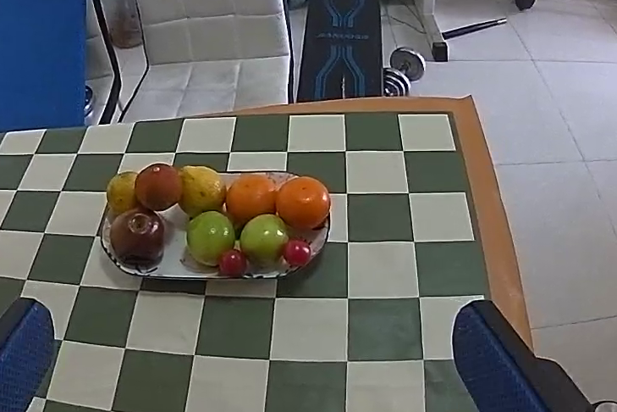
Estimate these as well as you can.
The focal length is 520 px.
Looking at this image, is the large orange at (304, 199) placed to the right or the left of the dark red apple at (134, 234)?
right
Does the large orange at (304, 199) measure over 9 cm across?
no
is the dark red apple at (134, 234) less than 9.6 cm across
yes
